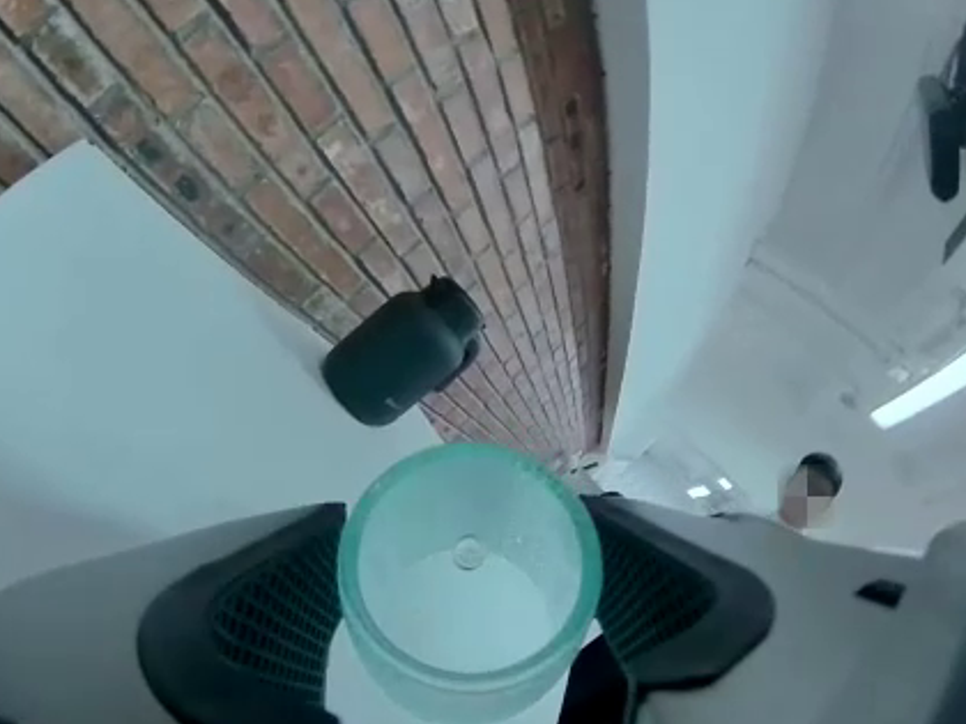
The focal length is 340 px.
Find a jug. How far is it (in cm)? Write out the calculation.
Position in the image: (396, 348)
Edge pixels: (373, 314), (438, 389)
Apparent size = √((438 - 373)² + (389 - 314)²) = 99 px
Physical size ≈ 13.1 cm
Distance from the camera = focal length · physical size / apparent size = 340 · 13.1 / 99 = 45.0 cm
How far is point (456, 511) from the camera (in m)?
0.08
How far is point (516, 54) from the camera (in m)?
0.45
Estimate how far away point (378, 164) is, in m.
0.45
